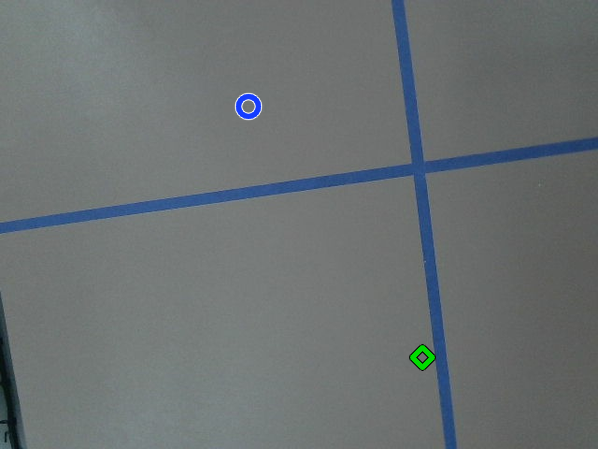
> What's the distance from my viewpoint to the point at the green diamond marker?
382 mm from the camera.
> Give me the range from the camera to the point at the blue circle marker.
Looks like 379 mm.
